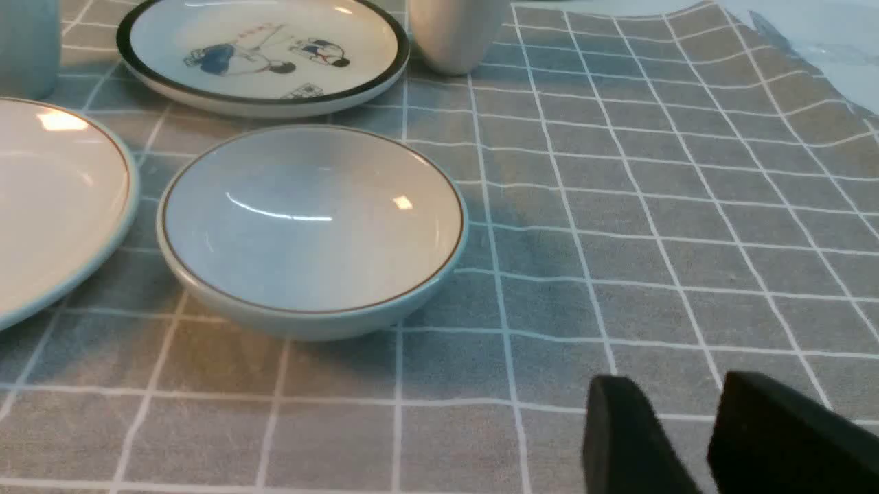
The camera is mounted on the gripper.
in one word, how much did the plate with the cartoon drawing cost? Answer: unknown
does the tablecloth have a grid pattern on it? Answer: yes, white grid lines
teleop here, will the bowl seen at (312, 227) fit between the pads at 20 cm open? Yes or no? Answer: Yes.
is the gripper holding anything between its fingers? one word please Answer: no
